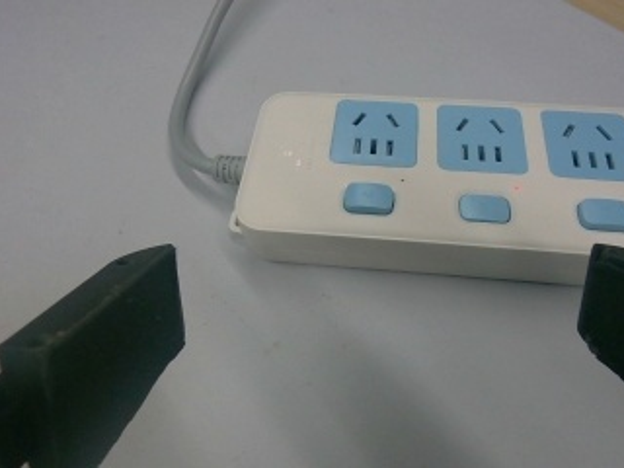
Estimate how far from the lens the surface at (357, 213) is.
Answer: 15.3 cm
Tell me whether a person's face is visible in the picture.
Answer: No, it isn't.
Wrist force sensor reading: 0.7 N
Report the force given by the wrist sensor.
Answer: 0.7 N
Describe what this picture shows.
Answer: A white power strip with light blue sockets and switches and a grey cord lies on a pale surface, with the gripper's dark fingers at the left and right edges.
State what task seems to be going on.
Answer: The gripper seems to be approaching a power strip, perhaps to grasp it or press a switch.
